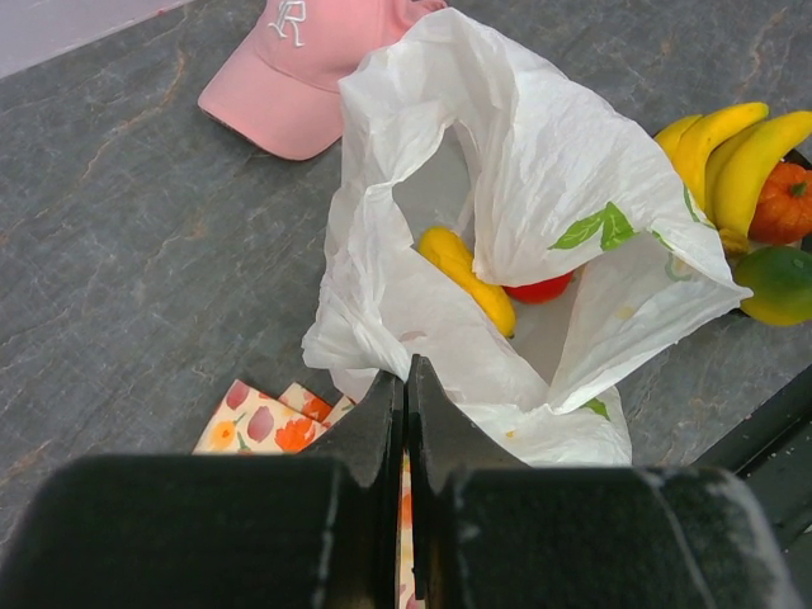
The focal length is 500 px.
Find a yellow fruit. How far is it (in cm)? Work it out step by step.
Pixel: (440, 246)
Endpoints: (426, 231), (516, 320)
Span in the image = √((516 − 426)² + (320 − 231)²) = 127 px
Real span ≈ 11.1 cm
Distance = focal length × real span ÷ span in the image = 500 × 11.1 ÷ 127 = 43.7 cm
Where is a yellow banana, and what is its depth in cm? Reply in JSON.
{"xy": [742, 176], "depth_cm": 44.8}
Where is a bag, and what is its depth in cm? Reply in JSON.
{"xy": [556, 187], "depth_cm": 31.1}
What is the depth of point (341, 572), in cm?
3.9
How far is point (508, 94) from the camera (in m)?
0.307
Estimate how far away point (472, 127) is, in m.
0.331
